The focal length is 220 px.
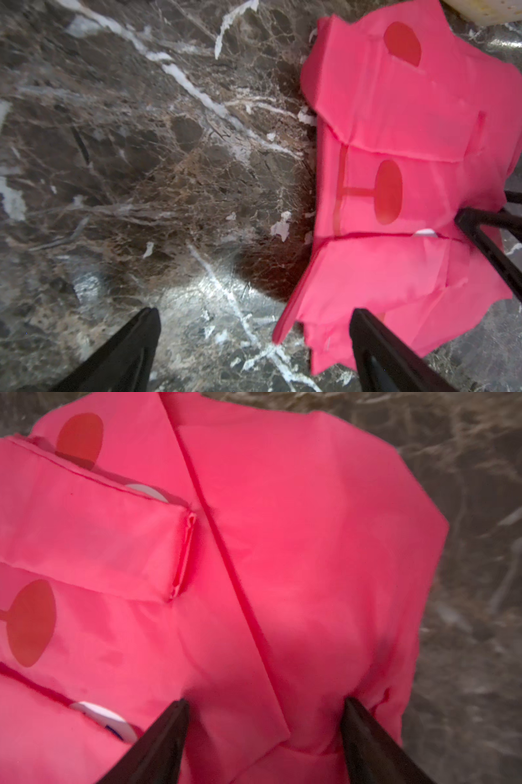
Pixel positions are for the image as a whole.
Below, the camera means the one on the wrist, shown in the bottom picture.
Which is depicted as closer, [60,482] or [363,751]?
[363,751]

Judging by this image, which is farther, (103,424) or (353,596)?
(103,424)

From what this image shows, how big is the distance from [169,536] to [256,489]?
4.5cm

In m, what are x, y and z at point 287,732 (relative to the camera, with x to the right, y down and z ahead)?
(0.011, 0.055, 0.089)

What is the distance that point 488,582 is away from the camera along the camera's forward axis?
0.304 feet

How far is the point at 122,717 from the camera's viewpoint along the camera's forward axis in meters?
0.104

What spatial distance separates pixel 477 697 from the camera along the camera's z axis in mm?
91

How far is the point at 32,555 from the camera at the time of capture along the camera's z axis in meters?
0.114

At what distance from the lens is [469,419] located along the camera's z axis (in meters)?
0.096

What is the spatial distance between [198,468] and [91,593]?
7.9 centimetres

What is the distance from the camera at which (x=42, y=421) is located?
5.13 inches

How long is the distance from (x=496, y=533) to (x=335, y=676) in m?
0.088

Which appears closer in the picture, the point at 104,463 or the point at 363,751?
the point at 363,751

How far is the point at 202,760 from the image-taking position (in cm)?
9.3

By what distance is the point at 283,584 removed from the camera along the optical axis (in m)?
0.094

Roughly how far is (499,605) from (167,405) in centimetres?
18.0

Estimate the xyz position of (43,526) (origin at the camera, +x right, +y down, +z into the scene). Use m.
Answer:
(-0.115, -0.031, 0.115)
